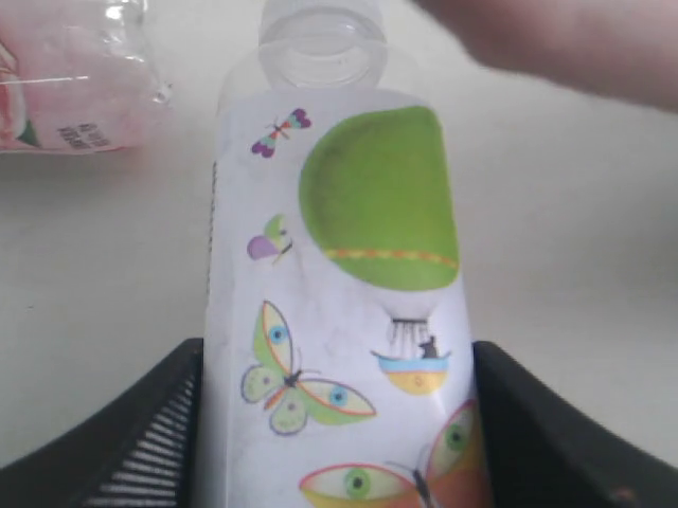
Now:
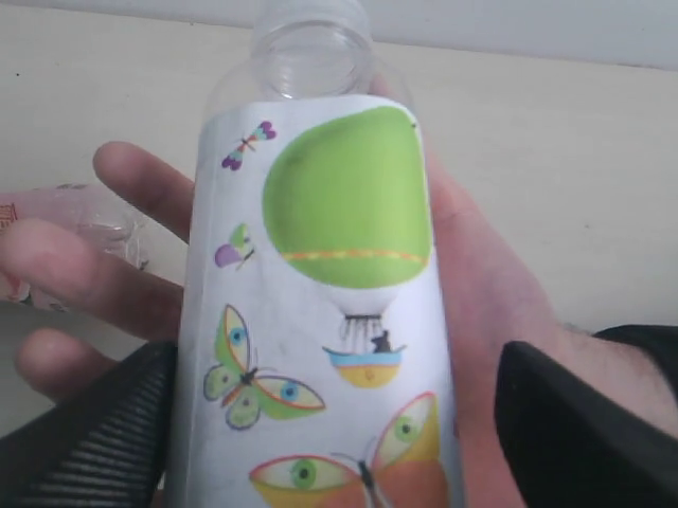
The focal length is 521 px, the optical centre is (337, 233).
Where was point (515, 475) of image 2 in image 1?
on the gripper
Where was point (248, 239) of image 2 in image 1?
moved
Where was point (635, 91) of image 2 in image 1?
out of view
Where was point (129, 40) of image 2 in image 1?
out of view
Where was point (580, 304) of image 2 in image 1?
out of view
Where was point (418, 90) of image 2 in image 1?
out of view
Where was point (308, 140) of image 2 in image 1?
moved
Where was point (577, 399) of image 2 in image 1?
on the gripper
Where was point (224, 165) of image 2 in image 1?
moved
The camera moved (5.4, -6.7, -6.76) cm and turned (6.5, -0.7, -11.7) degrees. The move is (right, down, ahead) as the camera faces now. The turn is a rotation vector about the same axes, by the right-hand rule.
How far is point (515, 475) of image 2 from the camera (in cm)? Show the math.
Same point in image 1: it moves with the camera, so can't triangulate
Depth ~ 11.1 cm
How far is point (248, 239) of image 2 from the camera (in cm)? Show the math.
Same point in image 1: it moved, so can't triangulate
Depth ~ 9.8 cm
